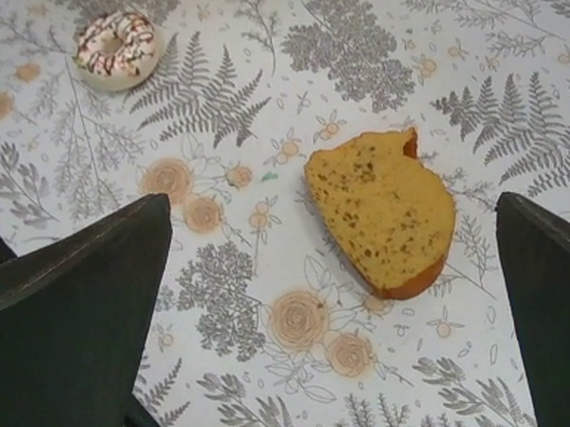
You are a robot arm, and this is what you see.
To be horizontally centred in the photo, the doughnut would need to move right.
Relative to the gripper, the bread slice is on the right.
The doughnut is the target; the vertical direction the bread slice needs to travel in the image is up.
